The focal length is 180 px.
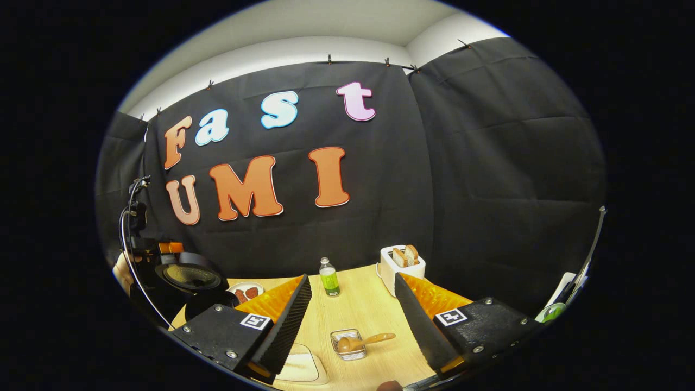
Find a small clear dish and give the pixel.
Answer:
(348, 345)

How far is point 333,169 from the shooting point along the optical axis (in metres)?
0.81

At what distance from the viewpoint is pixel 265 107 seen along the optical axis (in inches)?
26.94

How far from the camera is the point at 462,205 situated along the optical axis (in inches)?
28.70

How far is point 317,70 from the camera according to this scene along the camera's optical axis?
2.317 feet

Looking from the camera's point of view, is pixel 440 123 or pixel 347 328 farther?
pixel 440 123

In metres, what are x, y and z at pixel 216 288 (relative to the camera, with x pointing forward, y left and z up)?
(0.351, 0.408, -0.313)

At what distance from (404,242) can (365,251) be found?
0.23 m

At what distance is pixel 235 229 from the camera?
0.74 meters

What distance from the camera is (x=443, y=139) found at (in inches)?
30.61

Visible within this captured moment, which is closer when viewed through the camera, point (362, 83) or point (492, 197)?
point (492, 197)

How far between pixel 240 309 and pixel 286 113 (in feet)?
2.90

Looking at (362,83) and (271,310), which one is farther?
(362,83)

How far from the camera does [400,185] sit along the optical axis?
88.2 cm

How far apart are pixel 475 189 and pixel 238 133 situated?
1175 millimetres

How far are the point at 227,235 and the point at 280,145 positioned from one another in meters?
0.59

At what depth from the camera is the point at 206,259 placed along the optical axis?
72.5 centimetres

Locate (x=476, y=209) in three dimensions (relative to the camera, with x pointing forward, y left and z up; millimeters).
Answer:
(650, -596, -52)
